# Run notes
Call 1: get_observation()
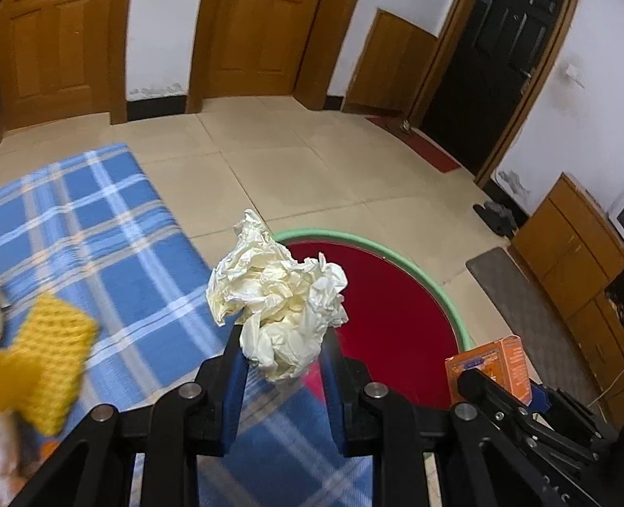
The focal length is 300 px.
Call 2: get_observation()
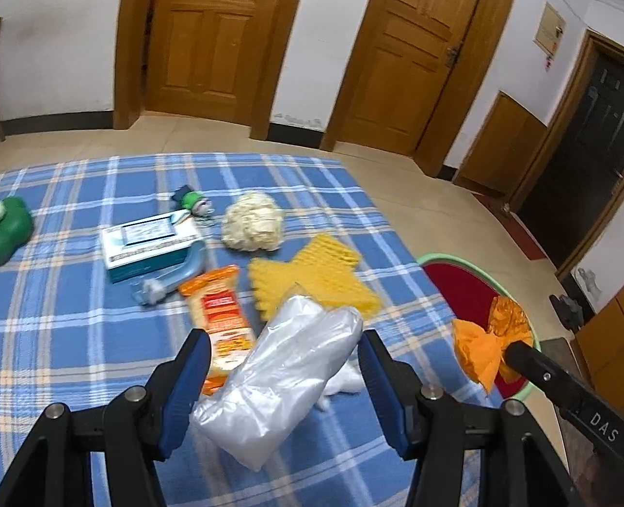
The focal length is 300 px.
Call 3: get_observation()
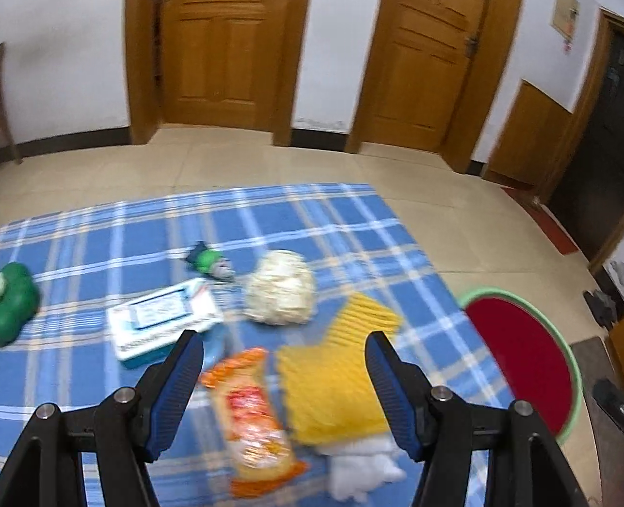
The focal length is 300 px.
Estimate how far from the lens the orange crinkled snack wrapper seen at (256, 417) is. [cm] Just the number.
17
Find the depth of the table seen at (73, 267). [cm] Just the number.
24
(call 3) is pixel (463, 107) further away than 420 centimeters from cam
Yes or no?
no
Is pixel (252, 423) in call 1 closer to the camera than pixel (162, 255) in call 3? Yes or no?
yes
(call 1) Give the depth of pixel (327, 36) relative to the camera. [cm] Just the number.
162
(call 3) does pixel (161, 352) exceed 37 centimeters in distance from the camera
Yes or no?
no
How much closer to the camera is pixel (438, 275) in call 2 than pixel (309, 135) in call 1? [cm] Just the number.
123
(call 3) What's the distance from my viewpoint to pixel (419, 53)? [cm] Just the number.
155
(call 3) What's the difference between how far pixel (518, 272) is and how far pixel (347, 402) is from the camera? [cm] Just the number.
113
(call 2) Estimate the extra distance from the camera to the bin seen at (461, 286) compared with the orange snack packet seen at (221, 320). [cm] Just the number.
25
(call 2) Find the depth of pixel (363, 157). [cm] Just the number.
197
